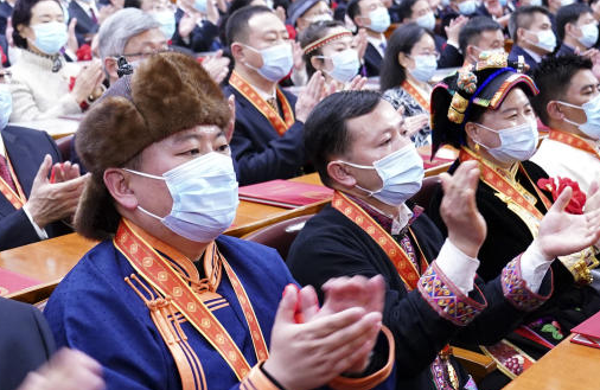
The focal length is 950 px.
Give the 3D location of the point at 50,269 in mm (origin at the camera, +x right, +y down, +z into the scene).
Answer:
(-721, 216, 2722)

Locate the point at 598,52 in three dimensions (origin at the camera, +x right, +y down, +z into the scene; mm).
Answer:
(2220, -1061, 7153)

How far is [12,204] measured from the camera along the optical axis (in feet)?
10.7

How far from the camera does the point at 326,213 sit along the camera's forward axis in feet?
8.32

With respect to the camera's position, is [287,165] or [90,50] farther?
[90,50]

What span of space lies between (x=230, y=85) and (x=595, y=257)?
2.49 meters

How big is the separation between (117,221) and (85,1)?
8.19 meters

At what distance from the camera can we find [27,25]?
18.1 feet

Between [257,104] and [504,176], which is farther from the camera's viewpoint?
[257,104]

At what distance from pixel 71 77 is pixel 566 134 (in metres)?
3.03

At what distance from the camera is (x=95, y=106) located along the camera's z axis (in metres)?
2.02

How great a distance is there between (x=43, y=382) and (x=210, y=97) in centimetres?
99

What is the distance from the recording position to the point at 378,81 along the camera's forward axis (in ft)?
20.3

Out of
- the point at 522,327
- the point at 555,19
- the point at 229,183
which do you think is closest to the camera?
the point at 229,183

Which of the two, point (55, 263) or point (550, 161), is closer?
point (55, 263)

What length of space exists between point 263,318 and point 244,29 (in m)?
3.10

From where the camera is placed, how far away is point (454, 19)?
11.2 meters

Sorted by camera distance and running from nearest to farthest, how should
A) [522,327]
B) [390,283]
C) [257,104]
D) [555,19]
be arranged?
[390,283], [522,327], [257,104], [555,19]

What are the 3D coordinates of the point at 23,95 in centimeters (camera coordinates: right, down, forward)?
(-156, -56, 529)

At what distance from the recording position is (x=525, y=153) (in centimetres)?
324

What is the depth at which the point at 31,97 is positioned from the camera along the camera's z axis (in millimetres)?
5360

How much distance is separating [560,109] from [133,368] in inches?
107

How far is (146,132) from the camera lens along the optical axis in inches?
77.7
